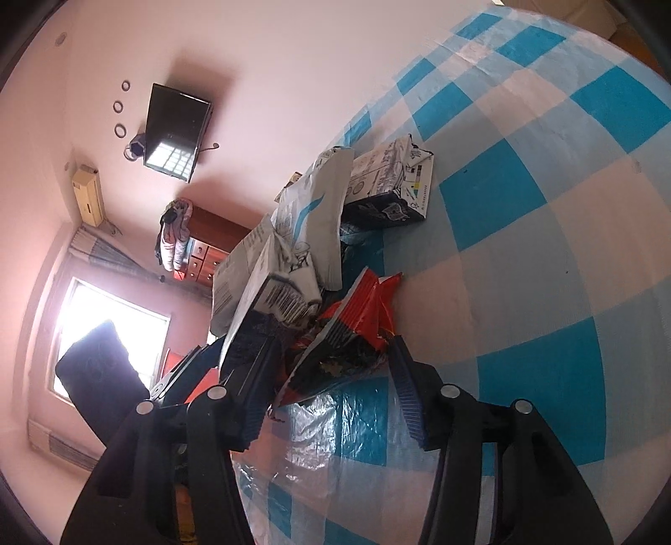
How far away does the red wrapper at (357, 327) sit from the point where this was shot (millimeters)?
109mm

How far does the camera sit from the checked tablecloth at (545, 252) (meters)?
0.091m

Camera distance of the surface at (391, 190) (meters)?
0.154m

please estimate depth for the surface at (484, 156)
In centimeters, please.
13.5cm

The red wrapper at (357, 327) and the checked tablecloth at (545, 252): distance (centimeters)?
9.6cm

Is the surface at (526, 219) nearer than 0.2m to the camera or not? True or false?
true

